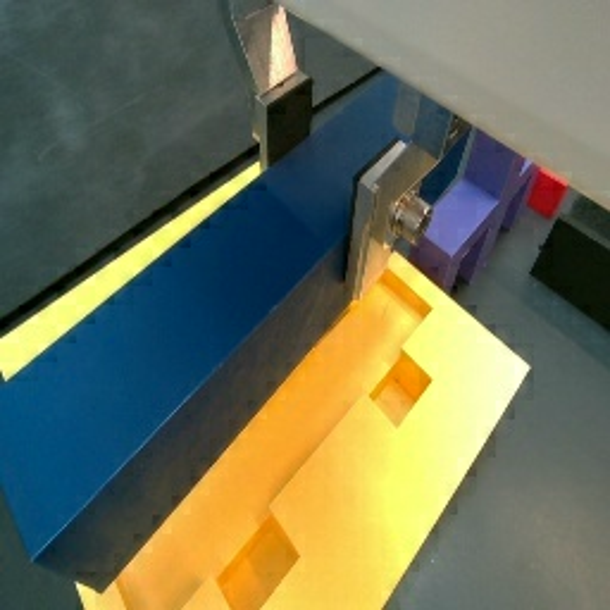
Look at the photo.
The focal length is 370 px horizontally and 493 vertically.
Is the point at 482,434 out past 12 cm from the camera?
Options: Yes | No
Yes

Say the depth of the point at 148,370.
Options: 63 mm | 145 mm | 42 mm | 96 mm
96 mm

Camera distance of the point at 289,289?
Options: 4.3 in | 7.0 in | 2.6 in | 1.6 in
4.3 in

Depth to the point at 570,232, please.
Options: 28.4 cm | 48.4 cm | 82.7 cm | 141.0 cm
28.4 cm

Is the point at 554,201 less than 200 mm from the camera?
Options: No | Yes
No

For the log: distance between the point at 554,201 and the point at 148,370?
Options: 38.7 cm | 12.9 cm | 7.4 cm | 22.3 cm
38.7 cm

